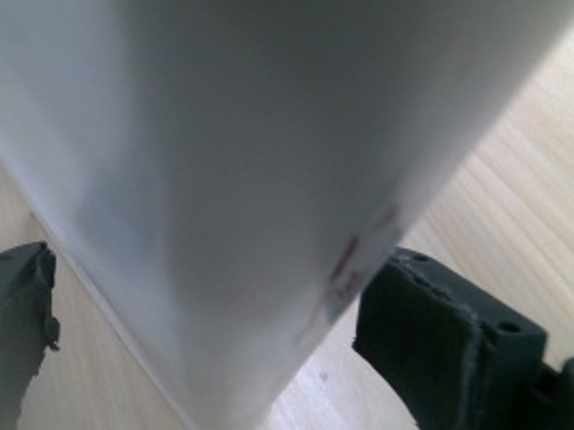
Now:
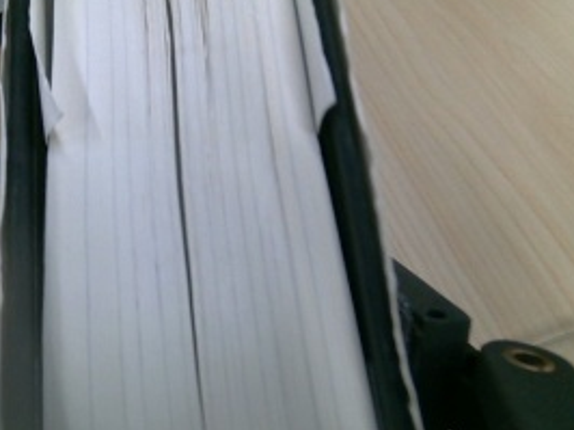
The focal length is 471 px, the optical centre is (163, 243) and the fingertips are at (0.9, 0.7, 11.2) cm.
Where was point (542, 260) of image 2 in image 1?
[562, 276]
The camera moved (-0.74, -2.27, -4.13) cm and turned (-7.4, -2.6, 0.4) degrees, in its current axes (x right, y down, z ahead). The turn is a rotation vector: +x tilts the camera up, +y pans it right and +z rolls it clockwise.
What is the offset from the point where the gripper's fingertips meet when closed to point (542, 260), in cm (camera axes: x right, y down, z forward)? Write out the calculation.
In image 1: (562, 276)
Lens distortion: small
Without the rotation = (562, 276) rotated by (7.4, 2.6, -0.4) degrees = (600, 212)
Disparity in x = 600 - 542 = 58 px
Pixels from centre = 600 - 163 = 437 px
Depth = (focal length * move right - pixels from centre * move ahead) / disparity = (471 * (-0.74) - 437 * (-4.13)) / 58 = (-348.54 - (-1804.81)) / 58 = 1456.27 / 58 = 25.1 cm
Right of the camera ~ 20.5 cm
Down from the camera ~ 0.9 cm
Offset = (right, down, depth) - fingertips = (20.5, 0.9, 25.1) - (0.9, 0.7, 11.2) = (19.6, 0.2, 13.9) cm
Between the fingers? no
